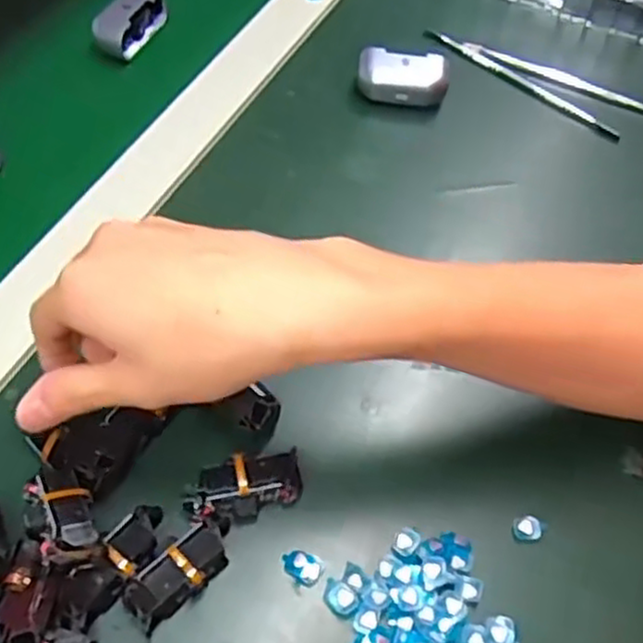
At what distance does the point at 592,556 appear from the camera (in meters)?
0.356

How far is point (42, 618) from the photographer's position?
0.951ft

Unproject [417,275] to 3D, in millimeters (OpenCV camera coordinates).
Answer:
(36, -17, 282)

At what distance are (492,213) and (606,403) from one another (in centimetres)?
17.4

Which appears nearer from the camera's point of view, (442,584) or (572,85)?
(442,584)

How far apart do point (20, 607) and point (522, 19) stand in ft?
1.732

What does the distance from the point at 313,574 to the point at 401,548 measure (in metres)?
0.042

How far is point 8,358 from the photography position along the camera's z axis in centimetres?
38.8

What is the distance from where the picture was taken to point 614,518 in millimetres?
362

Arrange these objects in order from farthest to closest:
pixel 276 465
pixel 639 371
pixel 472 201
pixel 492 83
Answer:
pixel 492 83 → pixel 472 201 → pixel 276 465 → pixel 639 371

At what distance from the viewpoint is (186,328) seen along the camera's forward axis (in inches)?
10.15

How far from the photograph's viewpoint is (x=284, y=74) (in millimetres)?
510

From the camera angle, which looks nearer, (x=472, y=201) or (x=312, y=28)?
(x=472, y=201)

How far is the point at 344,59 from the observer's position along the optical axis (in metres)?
0.522

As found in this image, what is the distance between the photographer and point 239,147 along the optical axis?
0.464m

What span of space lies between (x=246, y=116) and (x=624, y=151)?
251mm

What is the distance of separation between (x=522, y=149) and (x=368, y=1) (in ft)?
0.586

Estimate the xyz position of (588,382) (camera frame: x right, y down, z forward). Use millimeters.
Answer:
(111, 25, 307)

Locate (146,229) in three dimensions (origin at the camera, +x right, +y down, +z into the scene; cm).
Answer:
(-6.7, -3.5, 28.1)

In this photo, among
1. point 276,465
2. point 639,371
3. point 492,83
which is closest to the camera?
point 639,371

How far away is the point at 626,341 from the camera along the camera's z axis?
295 millimetres

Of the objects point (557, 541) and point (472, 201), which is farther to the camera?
point (472, 201)

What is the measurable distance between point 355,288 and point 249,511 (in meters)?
0.124
